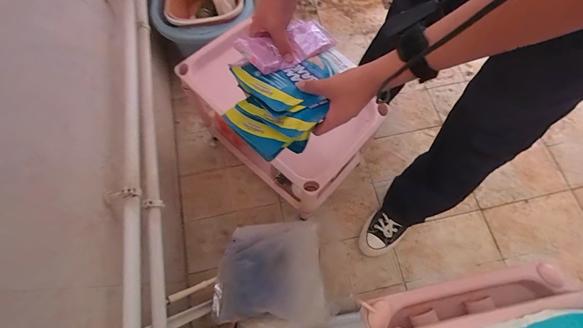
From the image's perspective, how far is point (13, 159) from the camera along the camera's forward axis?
1.235 feet

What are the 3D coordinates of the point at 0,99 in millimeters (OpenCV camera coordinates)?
(-362, -81, 377)

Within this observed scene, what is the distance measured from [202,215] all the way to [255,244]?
10.44 inches

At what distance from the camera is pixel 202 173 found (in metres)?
0.95

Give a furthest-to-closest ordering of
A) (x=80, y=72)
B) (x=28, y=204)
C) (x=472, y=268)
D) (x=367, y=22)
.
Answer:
(x=367, y=22) → (x=472, y=268) → (x=80, y=72) → (x=28, y=204)

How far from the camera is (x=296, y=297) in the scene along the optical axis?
647 mm

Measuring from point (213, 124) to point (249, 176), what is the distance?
0.19m

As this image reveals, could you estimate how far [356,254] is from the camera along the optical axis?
2.854 feet

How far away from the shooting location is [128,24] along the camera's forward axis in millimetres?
703

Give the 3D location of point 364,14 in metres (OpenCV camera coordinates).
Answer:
(0.291, -0.594, 1.200)

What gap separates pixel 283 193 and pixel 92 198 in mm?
457

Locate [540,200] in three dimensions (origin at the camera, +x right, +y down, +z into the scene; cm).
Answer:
(75.8, 11.2, 92.1)

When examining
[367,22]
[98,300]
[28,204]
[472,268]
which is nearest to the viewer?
[28,204]

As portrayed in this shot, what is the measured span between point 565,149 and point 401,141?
526 millimetres

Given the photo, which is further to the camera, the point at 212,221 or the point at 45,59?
the point at 212,221

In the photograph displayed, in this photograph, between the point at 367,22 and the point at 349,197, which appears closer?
the point at 349,197

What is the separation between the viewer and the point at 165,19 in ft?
3.06

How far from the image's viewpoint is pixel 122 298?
0.52 m

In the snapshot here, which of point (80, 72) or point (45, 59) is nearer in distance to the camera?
point (45, 59)

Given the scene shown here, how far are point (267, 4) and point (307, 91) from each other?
144 mm

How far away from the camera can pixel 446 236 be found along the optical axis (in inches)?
34.85

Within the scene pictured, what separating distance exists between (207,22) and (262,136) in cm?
65.3

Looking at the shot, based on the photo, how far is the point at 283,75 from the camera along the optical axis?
18.75 inches
